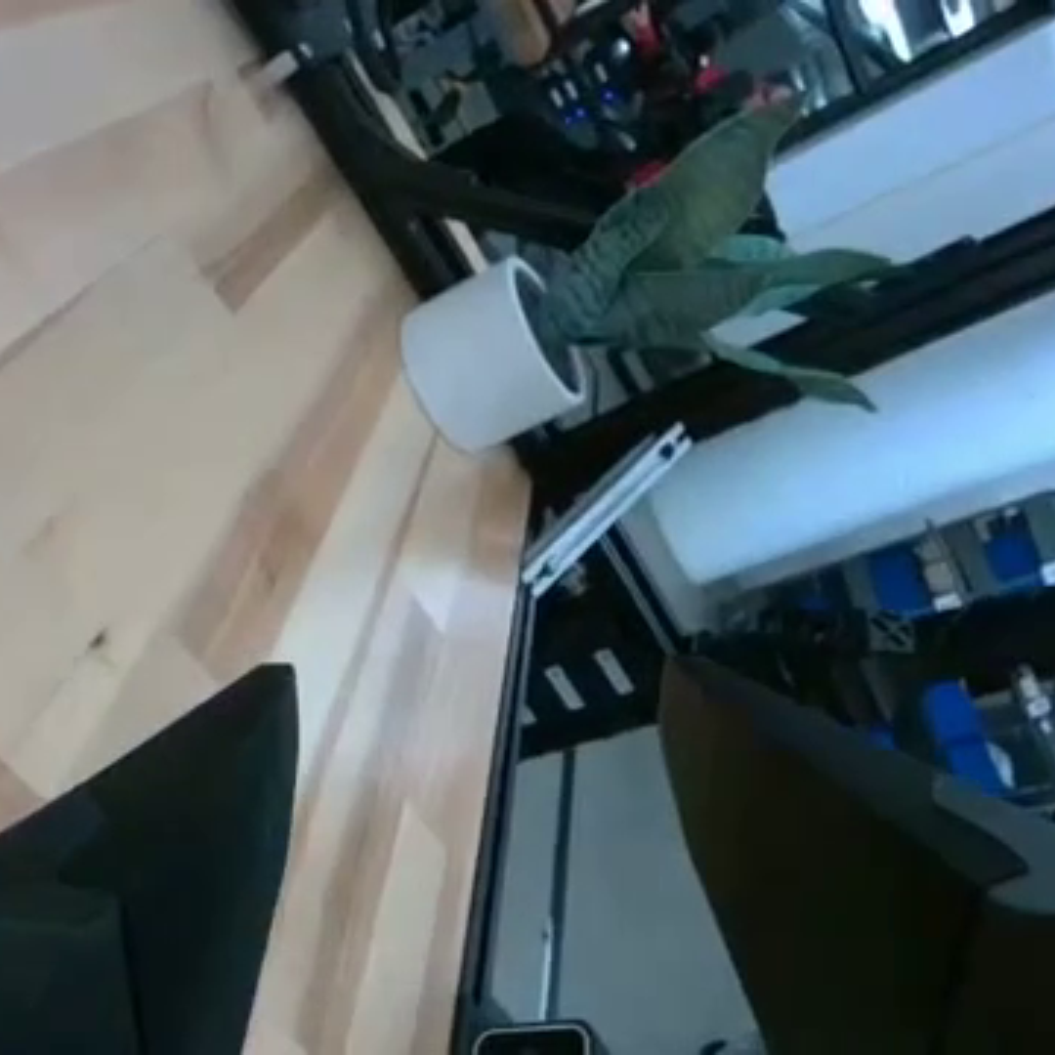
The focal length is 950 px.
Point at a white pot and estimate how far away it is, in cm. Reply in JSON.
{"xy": [490, 391], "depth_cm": 53.8}
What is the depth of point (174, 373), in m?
0.36
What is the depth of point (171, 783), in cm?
7.3
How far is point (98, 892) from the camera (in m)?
0.06
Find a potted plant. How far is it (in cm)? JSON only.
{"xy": [660, 276], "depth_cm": 50.8}
